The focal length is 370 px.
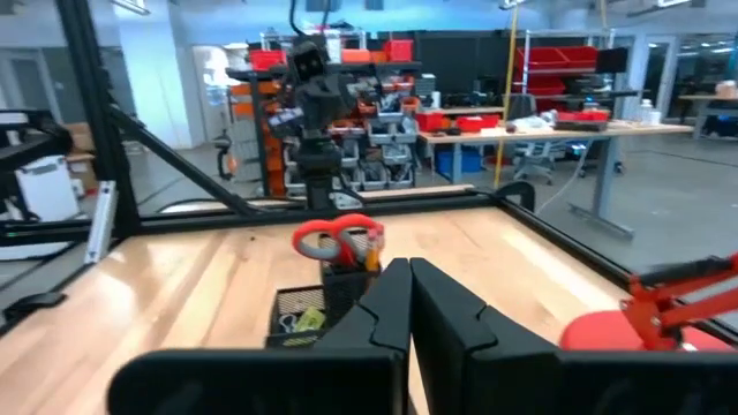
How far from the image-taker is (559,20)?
14.553 ft

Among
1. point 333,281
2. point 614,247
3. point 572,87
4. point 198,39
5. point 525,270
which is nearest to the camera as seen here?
point 333,281

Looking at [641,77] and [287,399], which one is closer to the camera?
[287,399]

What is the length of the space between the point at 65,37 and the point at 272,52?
1777 mm

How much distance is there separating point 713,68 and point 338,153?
5477mm

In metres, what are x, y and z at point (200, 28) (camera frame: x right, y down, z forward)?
(-1.953, -2.061, 4.249)

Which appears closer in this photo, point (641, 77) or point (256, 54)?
point (256, 54)

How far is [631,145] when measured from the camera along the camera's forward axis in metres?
4.878

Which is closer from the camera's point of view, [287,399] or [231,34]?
[287,399]

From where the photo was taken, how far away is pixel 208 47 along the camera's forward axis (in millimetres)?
4323

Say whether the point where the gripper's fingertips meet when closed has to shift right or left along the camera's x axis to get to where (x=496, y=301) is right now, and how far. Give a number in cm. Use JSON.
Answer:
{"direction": "right", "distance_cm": 13.7}

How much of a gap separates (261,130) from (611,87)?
3.416 metres

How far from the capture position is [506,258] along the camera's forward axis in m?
0.535

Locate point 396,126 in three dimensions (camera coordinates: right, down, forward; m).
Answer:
(0.147, -0.467, 2.135)

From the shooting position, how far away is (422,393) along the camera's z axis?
30.8 cm

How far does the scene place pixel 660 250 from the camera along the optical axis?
2212 mm

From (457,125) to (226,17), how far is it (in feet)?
11.041

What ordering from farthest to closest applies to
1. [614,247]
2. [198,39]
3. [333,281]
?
[198,39]
[614,247]
[333,281]

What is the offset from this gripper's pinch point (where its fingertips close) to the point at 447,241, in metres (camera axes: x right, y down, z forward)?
(0.114, 0.035, 0.491)

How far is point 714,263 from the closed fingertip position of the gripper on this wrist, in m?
0.231

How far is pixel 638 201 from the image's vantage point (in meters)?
3.054

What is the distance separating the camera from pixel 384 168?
7.163ft

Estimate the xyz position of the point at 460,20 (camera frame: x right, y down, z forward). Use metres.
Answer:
(1.043, -2.172, 4.297)

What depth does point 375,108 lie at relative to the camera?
2089 mm

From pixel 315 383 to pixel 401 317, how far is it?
36 millimetres

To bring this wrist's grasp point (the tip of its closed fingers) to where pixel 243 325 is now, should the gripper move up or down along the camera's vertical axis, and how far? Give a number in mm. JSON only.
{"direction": "down", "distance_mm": 111}

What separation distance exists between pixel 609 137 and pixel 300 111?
2383 mm
